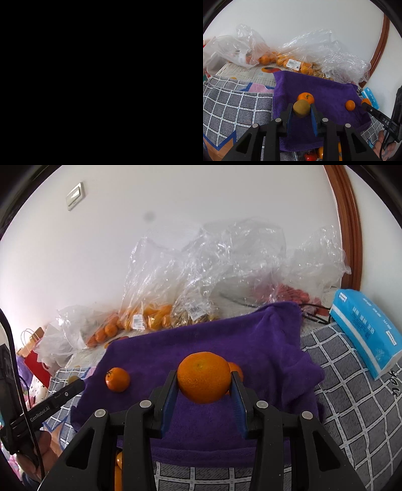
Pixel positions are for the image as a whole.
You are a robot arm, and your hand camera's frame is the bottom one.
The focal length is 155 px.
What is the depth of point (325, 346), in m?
0.185
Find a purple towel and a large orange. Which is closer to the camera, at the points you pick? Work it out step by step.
Purple towel: at (226, 335), depth ≈ 25.9 cm
Large orange: at (204, 376), depth ≈ 9.9 cm
Depths: 9.9 < 25.9
Closer to the camera: large orange
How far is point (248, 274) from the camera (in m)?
0.240
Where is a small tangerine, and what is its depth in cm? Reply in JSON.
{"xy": [117, 379], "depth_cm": 21.1}
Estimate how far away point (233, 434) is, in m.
0.141
